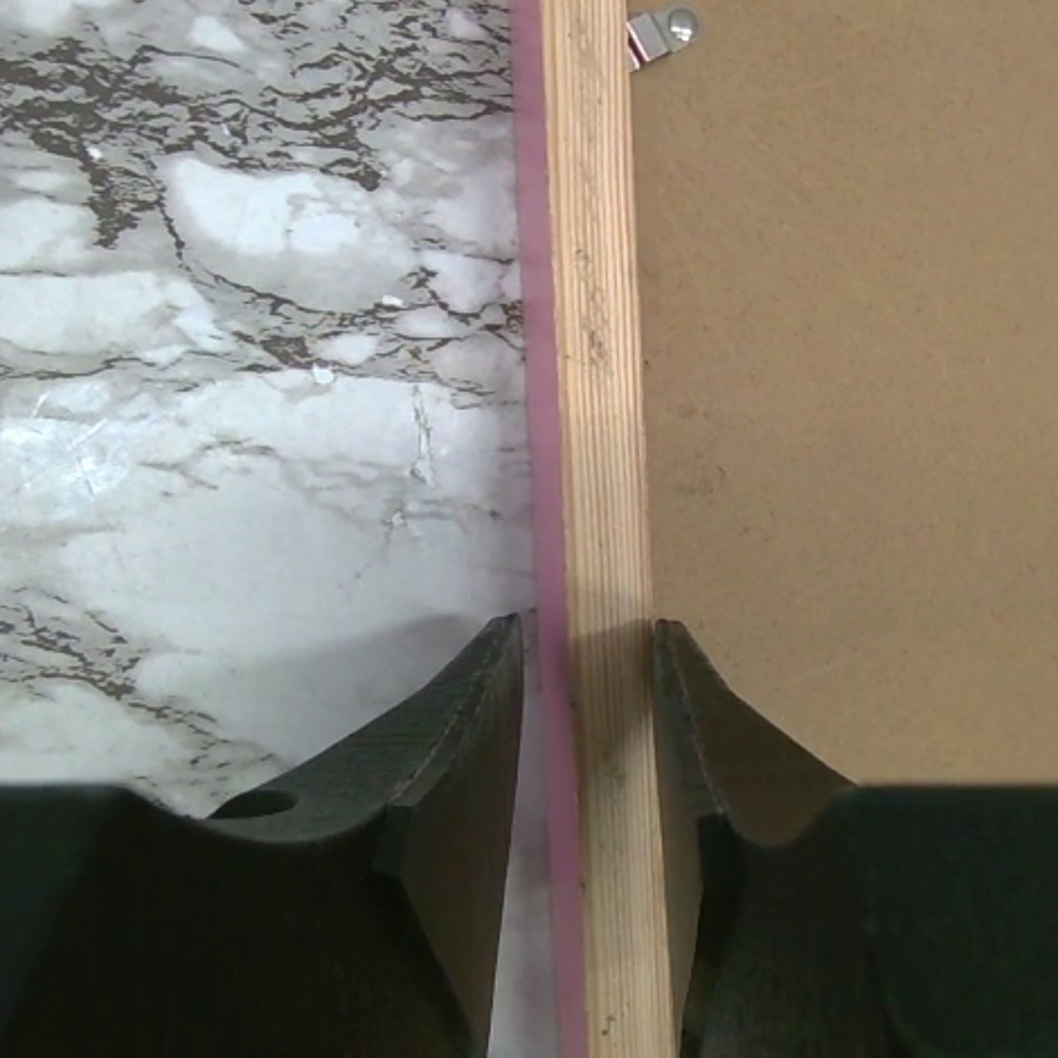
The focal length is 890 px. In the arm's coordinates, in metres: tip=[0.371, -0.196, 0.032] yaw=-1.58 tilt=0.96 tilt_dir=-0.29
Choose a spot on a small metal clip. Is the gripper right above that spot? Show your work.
Small metal clip: pixel (656, 34)
Where the gripper would land: (580, 638)
Gap right in the image: about 0.017 m
Gap up in the image: about 0.112 m
Image right, in the arm's axes = (cos(yaw), sin(yaw)) = (cos(-1.58), sin(-1.58)) = (-0.009, -1.000)
Image up, in the arm's axes = (-sin(yaw), cos(yaw)) = (1.000, -0.009)
Move = gap right * image right + gap up * image up = 0.017 * (-0.009, -1.000) + 0.112 * (1.000, -0.009) = (0.112, -0.018) m
New position = tip + move = (0.371, -0.196) + (0.112, -0.018) = (0.483, -0.214) m
Distance to move = sqrt(0.112^2 + (-0.018)^2) = 0.113 m
Lined up (within 0.02 m)? 0.113 >= 0.02, so no
